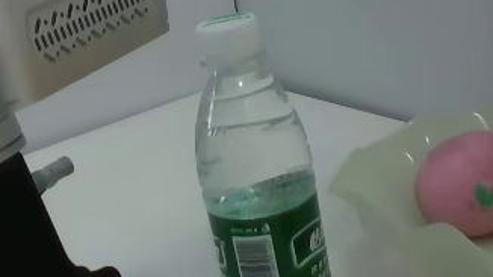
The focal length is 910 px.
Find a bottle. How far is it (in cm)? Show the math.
Pixel: (262, 215)
Opposite edges: (201, 191), (313, 173)
Apparent size = √((313 − 201)² + (191 − 173)²) = 113 px
Physical size ≈ 5.8 cm
Depth = focal length × physical size ÷ apparent size = 910 × 5.8 ÷ 113 = 46.7 cm
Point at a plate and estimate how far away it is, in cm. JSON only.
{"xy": [396, 221], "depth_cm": 54.3}
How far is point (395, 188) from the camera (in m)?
0.578
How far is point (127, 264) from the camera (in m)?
0.640
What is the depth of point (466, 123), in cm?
60.7
